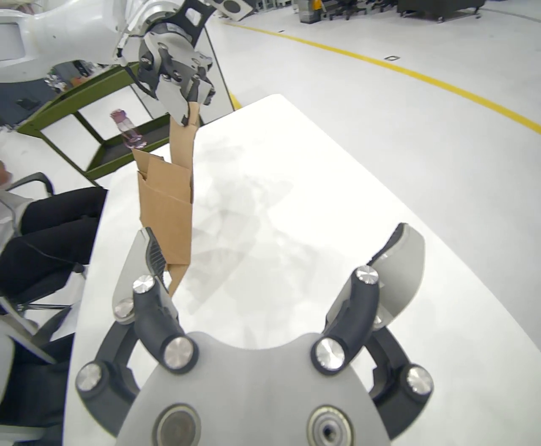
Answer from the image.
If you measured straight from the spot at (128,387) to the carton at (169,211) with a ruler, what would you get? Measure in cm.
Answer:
18.1 cm.
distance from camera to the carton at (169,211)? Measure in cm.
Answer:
22.5 cm.
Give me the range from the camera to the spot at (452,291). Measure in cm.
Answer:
21.8 cm.
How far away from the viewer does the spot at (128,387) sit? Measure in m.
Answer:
0.065 m.
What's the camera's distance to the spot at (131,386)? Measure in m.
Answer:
0.066 m.
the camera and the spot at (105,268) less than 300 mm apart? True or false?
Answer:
False.
